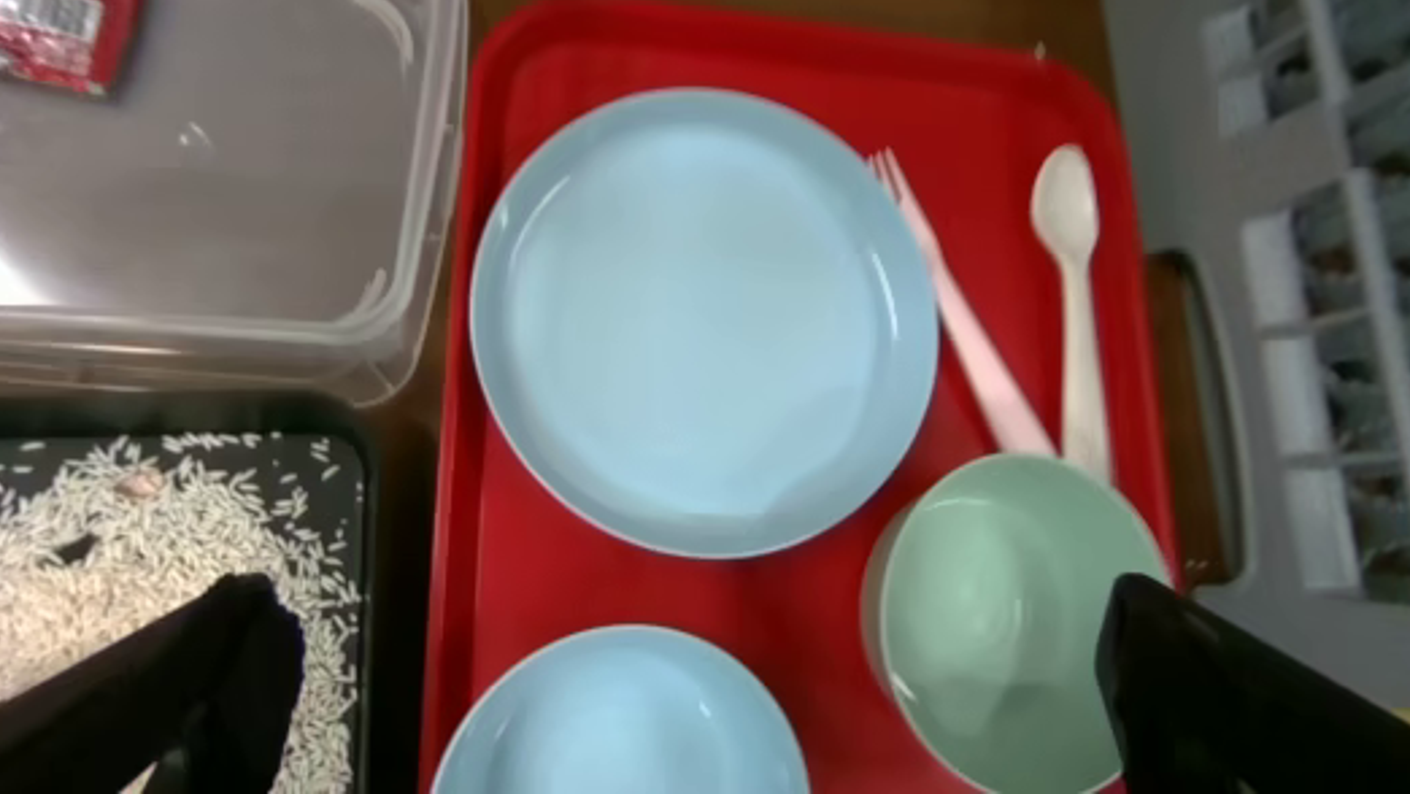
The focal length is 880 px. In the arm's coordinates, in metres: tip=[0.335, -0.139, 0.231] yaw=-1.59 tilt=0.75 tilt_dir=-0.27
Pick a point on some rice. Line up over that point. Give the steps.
Rice: pixel (6, 614)
Where the gripper would land: (554, 569)
Error right in the image ~ -0.174 m
Error up in the image ~ -0.014 m
Image right, in the arm's axes = (cos(yaw), sin(yaw)) = (cos(-1.59), sin(-1.59)) = (-0.019, -1.000)
Image up, in the arm's axes = (-sin(yaw), cos(yaw)) = (1.000, -0.019)
Move = error right * image right + error up * image up = -0.174 * (-0.019, -1.000) + (-0.014) * (1.000, -0.019) = (-0.011, 0.174) m
Goal = tip + move = (0.335, -0.139) + (-0.011, 0.174) = (0.324, 0.035) m
Length of the move = sqrt((-0.011)**2 + 0.174**2) = 0.174 m
Lined up before moving (within 0.02 m)? 0.174 >= 0.02, so no
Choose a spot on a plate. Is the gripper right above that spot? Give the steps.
Plate: pixel (709, 336)
Where the gripper would land: (554, 569)
Error right in the image ~ 0.057 m
Error up in the image ~ 0.091 m
Image right, in the arm's axes = (cos(yaw), sin(yaw)) = (cos(-1.59), sin(-1.59)) = (-0.019, -1.000)
Image up, in the arm's axes = (-sin(yaw), cos(yaw)) = (1.000, -0.019)
Move = error right * image right + error up * image up = 0.057 * (-0.019, -1.000) + 0.091 * (1.000, -0.019) = (0.090, -0.059) m
Goal = tip + move = (0.335, -0.139) + (0.090, -0.059) = (0.425, -0.198) m
Length of the move = sqrt(0.090**2 + (-0.059)**2) = 0.108 m
Lined up (within 0.02 m)? 0.108 >= 0.02, so no
